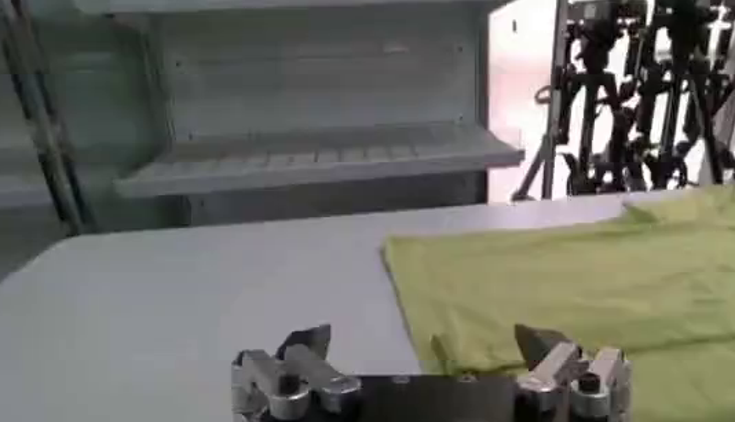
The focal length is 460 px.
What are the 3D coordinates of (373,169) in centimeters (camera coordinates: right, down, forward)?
(1.6, -9.3, 103.6)

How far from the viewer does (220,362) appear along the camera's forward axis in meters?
0.315

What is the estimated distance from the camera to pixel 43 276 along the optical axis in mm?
457

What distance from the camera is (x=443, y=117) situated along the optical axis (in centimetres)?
137.0

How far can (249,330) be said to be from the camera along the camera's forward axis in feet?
1.140

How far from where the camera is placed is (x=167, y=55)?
1.267 m

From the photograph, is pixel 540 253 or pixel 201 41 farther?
pixel 201 41

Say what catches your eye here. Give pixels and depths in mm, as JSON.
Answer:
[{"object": "T-shirt", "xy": [617, 296], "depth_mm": 354}]

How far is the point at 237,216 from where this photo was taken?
54.77 inches

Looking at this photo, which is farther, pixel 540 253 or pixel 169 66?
pixel 169 66

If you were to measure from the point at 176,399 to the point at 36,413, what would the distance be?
0.270 ft

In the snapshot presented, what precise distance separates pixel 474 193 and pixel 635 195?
0.849 m

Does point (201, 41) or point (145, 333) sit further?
point (201, 41)

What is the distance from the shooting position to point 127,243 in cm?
52.1

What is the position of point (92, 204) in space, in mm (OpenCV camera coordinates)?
(-540, -13, 931)

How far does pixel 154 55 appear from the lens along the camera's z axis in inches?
49.55

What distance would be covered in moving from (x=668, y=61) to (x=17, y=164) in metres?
1.713

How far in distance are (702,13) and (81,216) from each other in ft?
5.049
